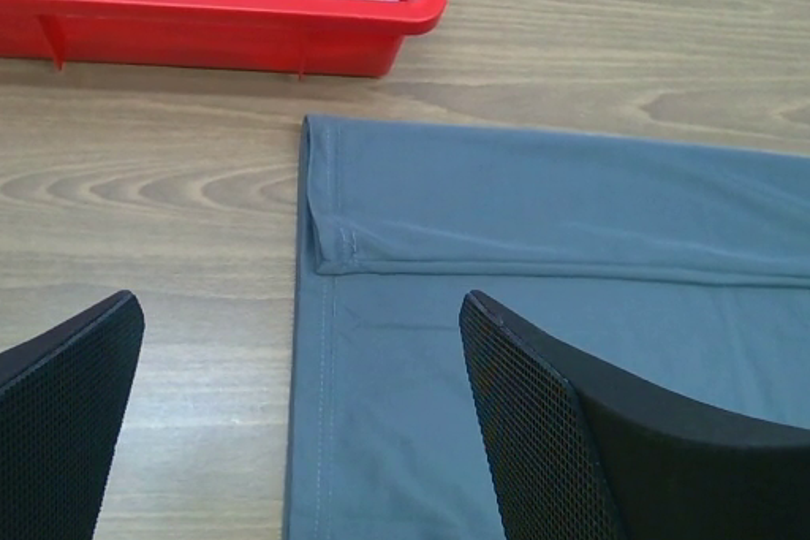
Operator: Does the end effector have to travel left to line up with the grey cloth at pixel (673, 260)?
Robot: no
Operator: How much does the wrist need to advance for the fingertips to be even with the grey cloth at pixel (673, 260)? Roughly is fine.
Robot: 15 centimeters
